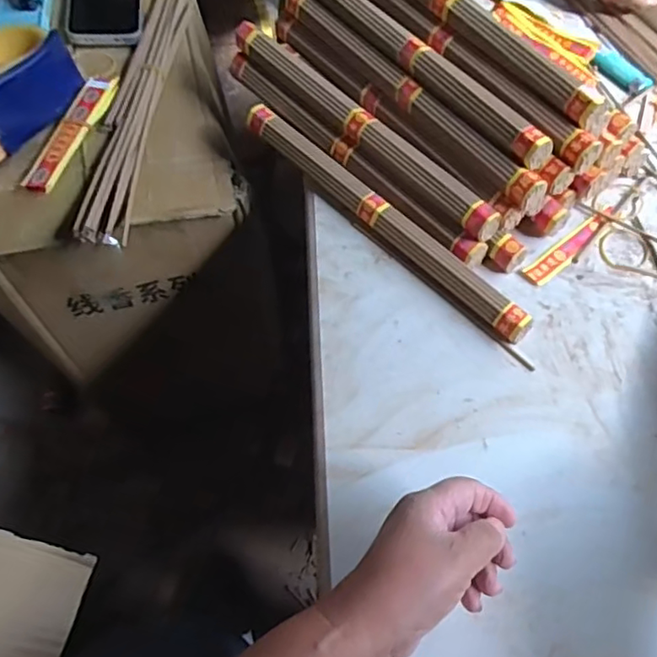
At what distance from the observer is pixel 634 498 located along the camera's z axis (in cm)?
39.4

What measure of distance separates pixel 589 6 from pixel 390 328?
480mm

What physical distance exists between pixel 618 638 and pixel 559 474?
11.0 cm

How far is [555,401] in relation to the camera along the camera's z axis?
43.5 cm

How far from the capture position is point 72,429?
2.863 ft

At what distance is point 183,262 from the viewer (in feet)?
2.117

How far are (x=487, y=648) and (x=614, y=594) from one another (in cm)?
9.2

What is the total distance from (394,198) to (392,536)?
30.9 cm

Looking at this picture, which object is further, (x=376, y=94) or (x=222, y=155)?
(x=222, y=155)

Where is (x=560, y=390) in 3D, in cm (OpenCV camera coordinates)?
(17.8, 4.7, 44.1)

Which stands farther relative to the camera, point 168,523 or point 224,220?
point 168,523

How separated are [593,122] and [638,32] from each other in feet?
0.933

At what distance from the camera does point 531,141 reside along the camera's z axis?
45.8cm

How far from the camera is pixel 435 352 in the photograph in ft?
1.508

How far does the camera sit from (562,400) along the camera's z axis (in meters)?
0.436

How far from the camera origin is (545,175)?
1.550 feet

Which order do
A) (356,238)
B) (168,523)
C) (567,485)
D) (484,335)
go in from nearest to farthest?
1. (567,485)
2. (484,335)
3. (356,238)
4. (168,523)

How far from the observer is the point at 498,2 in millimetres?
684

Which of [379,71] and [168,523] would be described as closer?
[379,71]

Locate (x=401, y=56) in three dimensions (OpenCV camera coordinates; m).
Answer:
(0.064, -0.228, 0.525)

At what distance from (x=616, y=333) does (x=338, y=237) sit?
0.801 ft

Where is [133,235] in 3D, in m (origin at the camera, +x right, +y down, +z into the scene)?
(-0.183, -0.086, 0.599)

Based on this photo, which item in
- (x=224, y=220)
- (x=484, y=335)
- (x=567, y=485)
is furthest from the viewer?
(x=224, y=220)
